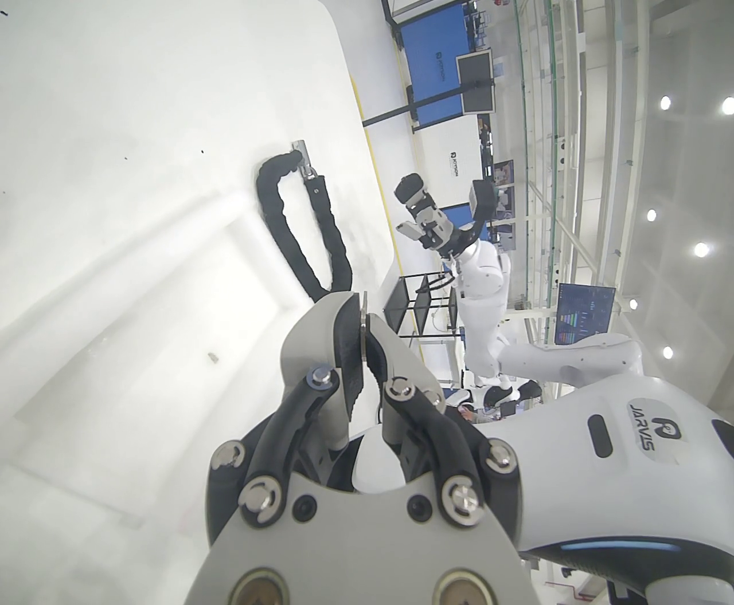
(1) How far does the camera sit from pixel x=602, y=258? Roughly is fine.
Solution: Looks like 161 inches.
(2) Let me know the depth of pixel x=139, y=40. Roughly is fine.
Solution: That's 8 inches.
(3) I'd like to know which is nearer the camera: pixel x=575, y=321 or pixel x=503, y=495.
Solution: Pixel x=503, y=495 is closer to the camera.
(4) Checking: how far is pixel x=597, y=281 from my camera right now? Roughly is fine.
Solution: 166 inches from the camera.
(5) Could you estimate how much farther pixel x=176, y=91 is from the camera than pixel x=141, y=458? Roughly is fine.
Solution: Pixel x=176, y=91 is farther by 2 inches.
(6) Pixel x=139, y=40 and pixel x=597, y=281: distance? Roughly is fine.
Solution: Somewhere around 222 inches.
